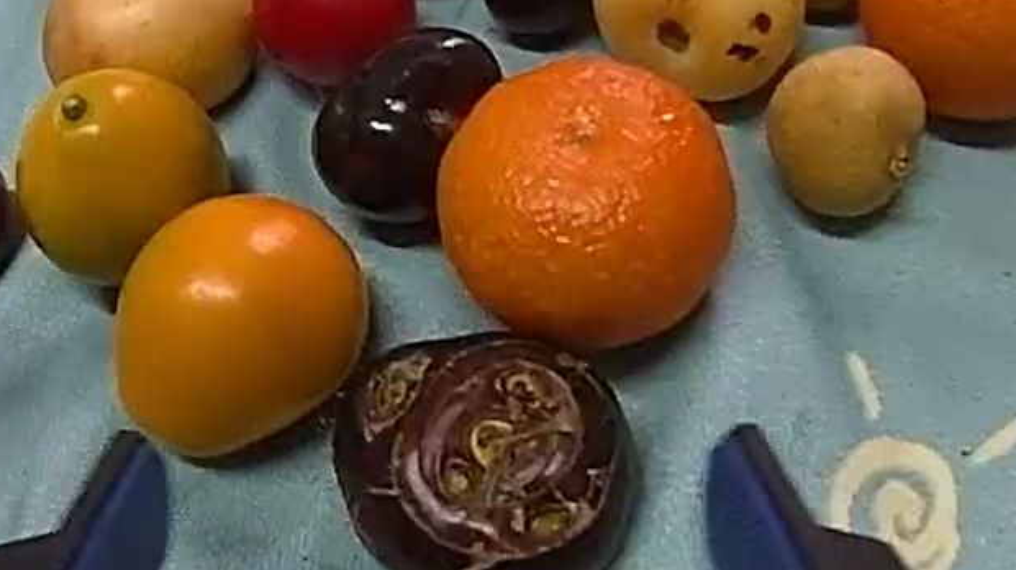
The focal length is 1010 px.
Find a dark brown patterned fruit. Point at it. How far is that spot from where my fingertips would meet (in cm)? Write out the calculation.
Where the fingertips would meet: at (449, 467), depth ≈ 12.9 cm
Dark brown patterned fruit: at (485, 467), depth ≈ 13.1 cm
Ahead = object depth - fingertip depth = 13.1 - 12.9 = 0.2 cm
Right of the fingertips ≈ 0.5 cm
Down from the fingertips ≈ 0.1 cm
Total distance = √(ahead² + right² + down²) = √(0.2² + 0.5² + 0.1²) = 0.5 cm
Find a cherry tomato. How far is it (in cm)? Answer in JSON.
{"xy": [331, 2], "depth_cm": 18.6}
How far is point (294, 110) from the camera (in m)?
0.200
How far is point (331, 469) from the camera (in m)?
0.152
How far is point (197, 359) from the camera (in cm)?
14.2
